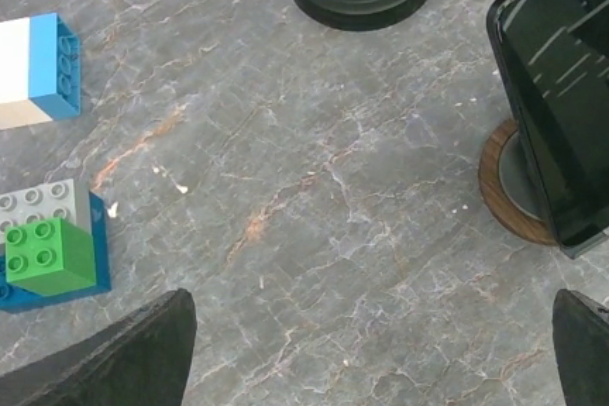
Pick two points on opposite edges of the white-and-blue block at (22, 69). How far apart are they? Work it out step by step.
True span ≈ 7.0 cm
Endpoints: (14, 20), (31, 123)
Apparent span = √((31 − 14)² + (123 − 20)²) = 104 px
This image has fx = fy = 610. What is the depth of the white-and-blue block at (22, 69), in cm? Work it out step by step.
Depth = focal length × true span ÷ apparent span = 610 × 7.0 ÷ 104 = 41.1 cm
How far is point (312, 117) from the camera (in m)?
0.414
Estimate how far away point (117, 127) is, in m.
0.418
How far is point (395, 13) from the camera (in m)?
0.427
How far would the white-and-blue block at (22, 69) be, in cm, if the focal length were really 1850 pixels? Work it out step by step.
Depth = focal length × true span ÷ apparent span = 1850 × 7.0 ÷ 104 = 124.5 cm
